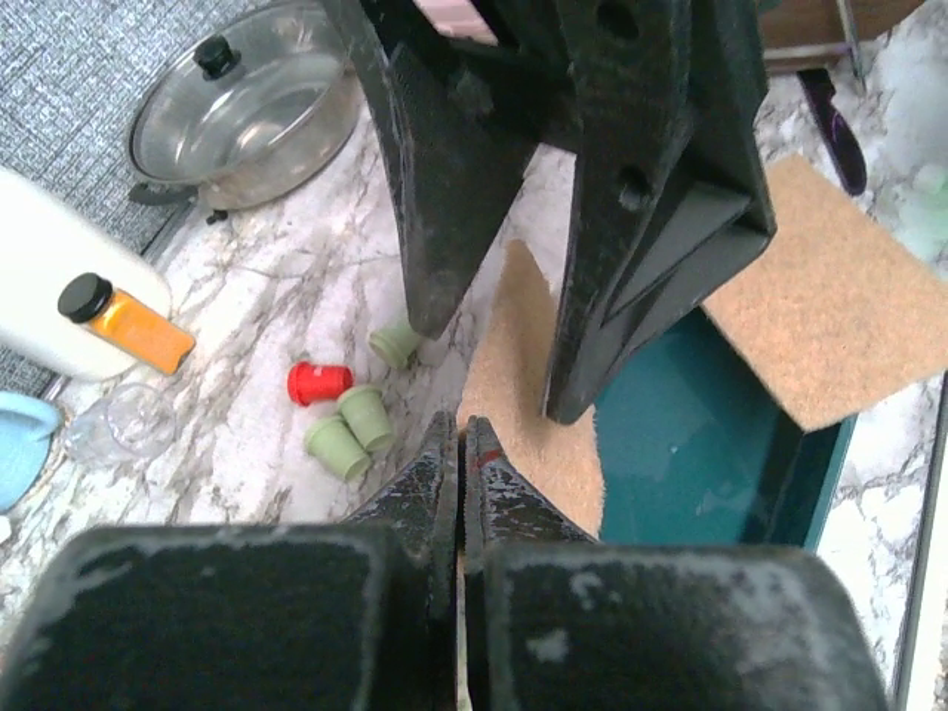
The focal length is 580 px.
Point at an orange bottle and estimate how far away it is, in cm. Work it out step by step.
Pixel: (94, 304)
Endpoints: (114, 343), (138, 301)
Span in the image = √((138 - 114)² + (343 - 301)²) = 48 px
Actual span ≈ 4.0 cm
Distance = focal length · actual span / span in the image = 580 · 4.0 / 48 = 48.3 cm
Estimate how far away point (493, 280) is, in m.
0.468
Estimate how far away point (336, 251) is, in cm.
54.6
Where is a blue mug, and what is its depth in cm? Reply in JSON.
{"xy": [31, 421], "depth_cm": 51.4}
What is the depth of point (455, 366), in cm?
44.2
